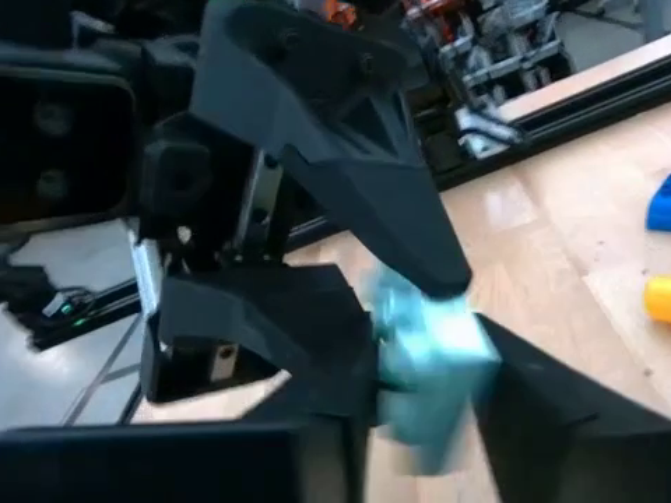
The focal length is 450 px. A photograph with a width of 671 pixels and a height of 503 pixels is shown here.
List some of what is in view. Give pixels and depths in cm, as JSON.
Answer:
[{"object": "block", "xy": [432, 336], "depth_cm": 8.2}]

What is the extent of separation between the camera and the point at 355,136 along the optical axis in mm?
111

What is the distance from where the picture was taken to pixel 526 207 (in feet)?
1.346

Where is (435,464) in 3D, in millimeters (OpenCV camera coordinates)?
(21, 44, 91)

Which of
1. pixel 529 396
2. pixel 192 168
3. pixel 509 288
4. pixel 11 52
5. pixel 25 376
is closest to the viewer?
pixel 529 396

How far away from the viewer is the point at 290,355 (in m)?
0.115

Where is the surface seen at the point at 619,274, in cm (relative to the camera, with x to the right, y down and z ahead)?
(20.0, 1.6, 29.8)

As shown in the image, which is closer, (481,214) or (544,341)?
(544,341)

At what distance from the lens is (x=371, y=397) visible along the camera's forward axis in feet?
0.279

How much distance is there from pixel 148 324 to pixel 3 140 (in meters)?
0.069

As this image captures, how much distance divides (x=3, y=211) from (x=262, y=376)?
10.8cm

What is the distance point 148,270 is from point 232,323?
1.463 ft

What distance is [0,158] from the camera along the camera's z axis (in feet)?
0.378

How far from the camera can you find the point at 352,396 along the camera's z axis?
67 mm

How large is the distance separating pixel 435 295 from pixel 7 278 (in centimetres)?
72.2

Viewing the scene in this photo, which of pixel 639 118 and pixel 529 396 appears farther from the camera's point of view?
pixel 639 118

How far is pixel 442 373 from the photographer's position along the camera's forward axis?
79mm

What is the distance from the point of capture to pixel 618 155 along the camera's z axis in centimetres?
40.6
